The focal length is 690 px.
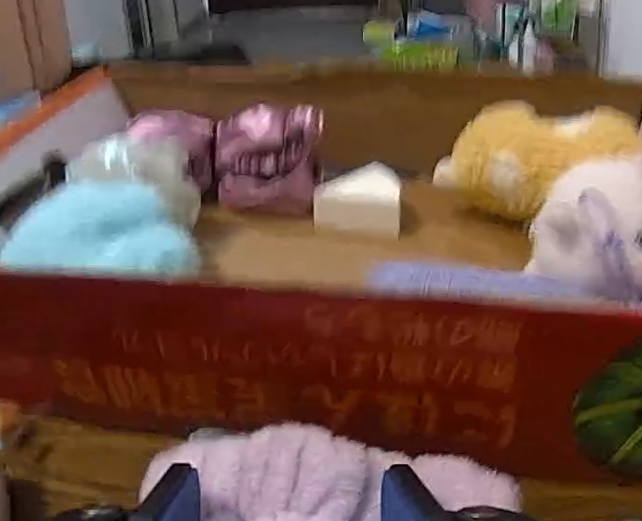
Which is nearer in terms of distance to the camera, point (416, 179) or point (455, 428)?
point (455, 428)

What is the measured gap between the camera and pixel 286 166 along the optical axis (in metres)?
0.361

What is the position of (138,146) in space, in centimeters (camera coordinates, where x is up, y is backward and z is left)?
(5.5, -32.0, 8.6)

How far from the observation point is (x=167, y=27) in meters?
3.917

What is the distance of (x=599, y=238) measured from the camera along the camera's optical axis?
25.8 centimetres

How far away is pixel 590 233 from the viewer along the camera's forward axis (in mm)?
261

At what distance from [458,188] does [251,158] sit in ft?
0.356

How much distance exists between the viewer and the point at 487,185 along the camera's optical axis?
1.082ft

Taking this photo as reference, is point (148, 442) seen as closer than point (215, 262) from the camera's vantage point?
Yes

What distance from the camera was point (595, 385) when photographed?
0.182m

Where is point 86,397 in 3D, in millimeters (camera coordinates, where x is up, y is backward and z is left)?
(-47, -229, 82)

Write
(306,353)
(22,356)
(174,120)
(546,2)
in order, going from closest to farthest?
(306,353) → (22,356) → (174,120) → (546,2)

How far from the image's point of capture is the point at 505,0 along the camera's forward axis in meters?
2.140

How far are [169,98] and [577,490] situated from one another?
317mm

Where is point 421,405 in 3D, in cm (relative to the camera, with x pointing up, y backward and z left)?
(-4.2, -19.8, -3.0)

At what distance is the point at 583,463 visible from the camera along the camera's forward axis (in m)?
0.199

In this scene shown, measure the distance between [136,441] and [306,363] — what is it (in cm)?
7.7

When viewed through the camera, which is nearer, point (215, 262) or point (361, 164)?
point (215, 262)

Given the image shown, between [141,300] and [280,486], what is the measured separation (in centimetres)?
7.6

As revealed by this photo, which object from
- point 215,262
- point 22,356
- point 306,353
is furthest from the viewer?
point 215,262

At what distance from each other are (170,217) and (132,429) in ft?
0.336

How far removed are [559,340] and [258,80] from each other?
0.870 ft

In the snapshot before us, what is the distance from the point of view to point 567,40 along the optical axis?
185.8cm
